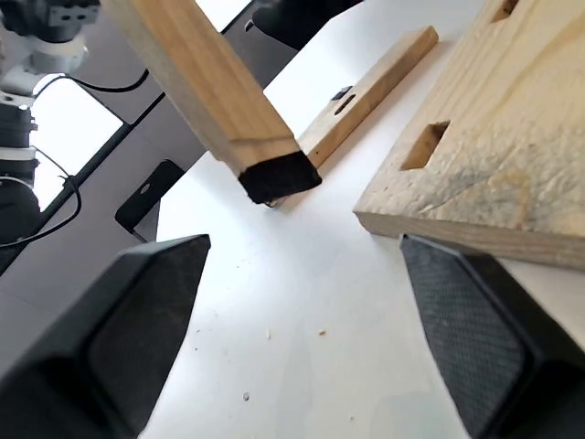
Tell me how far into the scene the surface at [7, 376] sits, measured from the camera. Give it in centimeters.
about 4.2 centimeters
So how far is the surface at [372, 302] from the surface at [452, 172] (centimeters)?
about 7.6 centimeters
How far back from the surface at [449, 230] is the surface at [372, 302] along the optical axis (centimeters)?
about 2.5 centimeters
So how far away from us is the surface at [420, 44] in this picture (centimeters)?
about 27.5 centimeters
